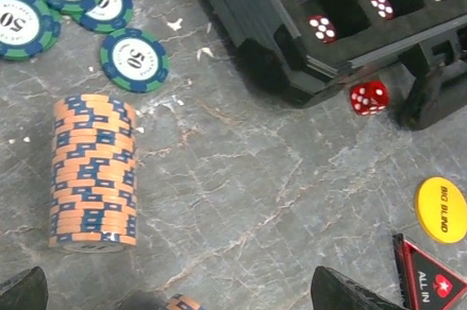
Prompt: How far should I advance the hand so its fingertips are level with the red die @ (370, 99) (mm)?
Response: 179 millimeters

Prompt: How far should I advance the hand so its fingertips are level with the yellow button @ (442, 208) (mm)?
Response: 130 millimeters

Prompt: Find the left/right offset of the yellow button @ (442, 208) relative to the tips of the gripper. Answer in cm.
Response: 18.3 centimeters to the right

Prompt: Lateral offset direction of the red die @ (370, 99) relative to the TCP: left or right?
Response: right

